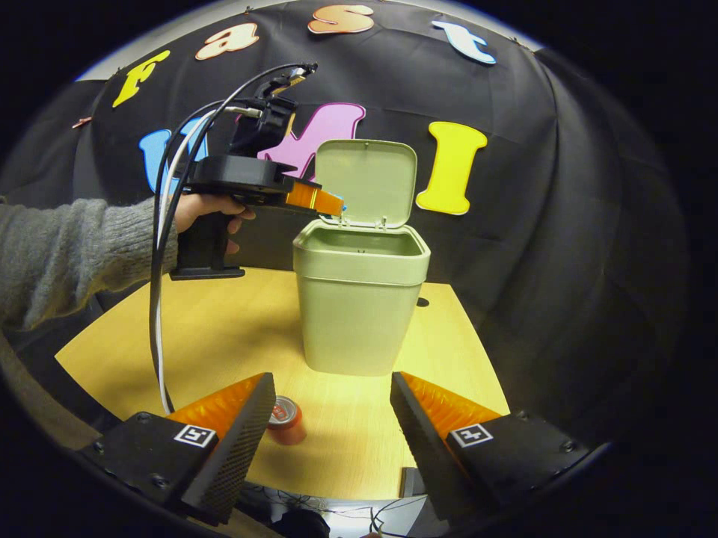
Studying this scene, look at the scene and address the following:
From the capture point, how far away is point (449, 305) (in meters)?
0.692

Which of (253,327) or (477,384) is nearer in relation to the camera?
(477,384)

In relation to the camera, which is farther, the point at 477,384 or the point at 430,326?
the point at 430,326

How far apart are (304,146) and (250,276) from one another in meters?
0.526

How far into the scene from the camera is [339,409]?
0.341 meters

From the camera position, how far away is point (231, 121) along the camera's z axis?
47.4 centimetres

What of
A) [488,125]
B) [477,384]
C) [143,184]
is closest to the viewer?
[477,384]

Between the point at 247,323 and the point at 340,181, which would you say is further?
the point at 247,323

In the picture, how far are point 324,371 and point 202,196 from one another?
1.314 ft

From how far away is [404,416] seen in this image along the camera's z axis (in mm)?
110

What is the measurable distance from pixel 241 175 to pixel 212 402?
158mm

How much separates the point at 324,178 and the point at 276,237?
36.3 cm

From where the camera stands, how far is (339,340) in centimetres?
38.1

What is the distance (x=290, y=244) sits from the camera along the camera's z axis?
29.66 inches

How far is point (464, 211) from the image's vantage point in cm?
62.9

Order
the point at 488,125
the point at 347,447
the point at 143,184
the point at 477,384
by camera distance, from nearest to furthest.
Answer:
1. the point at 347,447
2. the point at 477,384
3. the point at 488,125
4. the point at 143,184

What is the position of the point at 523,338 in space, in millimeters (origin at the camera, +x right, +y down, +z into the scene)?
(551, 248, 623)

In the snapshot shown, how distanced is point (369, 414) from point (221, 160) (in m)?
0.430

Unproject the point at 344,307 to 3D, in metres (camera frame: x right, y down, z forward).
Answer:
(-0.021, 0.064, 0.349)

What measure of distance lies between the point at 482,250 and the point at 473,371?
0.441 m

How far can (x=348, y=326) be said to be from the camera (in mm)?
365

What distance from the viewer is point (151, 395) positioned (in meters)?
0.262

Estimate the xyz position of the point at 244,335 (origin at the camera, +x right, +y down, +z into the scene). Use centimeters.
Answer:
(-26.2, 17.7, 49.5)
